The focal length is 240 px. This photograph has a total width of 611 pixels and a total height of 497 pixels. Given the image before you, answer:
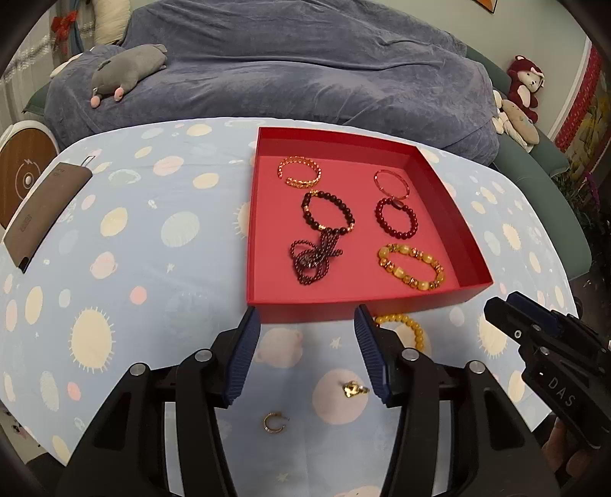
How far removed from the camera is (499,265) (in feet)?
0.893

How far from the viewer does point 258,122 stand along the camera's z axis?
0.378m

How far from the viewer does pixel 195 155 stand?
0.302m

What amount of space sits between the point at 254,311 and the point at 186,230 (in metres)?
0.162

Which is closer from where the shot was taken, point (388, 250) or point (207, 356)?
point (207, 356)

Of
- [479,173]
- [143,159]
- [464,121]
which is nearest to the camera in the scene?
[143,159]

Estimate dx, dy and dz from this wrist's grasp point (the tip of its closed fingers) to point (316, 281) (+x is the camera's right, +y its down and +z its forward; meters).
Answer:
(0.010, -0.004, 0.086)

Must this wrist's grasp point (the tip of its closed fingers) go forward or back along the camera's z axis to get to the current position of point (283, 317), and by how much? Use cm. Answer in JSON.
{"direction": "forward", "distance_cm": 4.2}

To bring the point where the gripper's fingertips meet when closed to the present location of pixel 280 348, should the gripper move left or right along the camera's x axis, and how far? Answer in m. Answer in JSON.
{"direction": "left", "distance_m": 0.020}

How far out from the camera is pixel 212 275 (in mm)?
206

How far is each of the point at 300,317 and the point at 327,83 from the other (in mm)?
849

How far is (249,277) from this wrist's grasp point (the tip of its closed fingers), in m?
0.049

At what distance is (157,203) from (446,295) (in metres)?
0.330

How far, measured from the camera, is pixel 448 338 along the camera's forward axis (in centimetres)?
20.3

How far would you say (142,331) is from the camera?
0.163 metres

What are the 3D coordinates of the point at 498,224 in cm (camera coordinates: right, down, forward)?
(36.2, -4.6, 33.2)

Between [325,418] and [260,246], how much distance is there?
0.167m

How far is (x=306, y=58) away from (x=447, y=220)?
1.061 meters

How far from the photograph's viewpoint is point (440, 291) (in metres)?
0.171

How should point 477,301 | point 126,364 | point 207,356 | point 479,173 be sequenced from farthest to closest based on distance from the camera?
point 479,173
point 477,301
point 126,364
point 207,356

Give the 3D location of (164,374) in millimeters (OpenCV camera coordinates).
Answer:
(-55, 49, 69)

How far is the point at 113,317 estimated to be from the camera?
16.1 cm

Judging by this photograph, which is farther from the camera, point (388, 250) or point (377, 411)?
point (388, 250)

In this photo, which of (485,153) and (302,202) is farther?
(485,153)

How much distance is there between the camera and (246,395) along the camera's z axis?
0.154 m

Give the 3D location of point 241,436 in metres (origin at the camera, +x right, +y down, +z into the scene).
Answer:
(-0.050, 0.145, 0.133)

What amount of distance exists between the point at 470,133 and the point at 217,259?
1182 millimetres
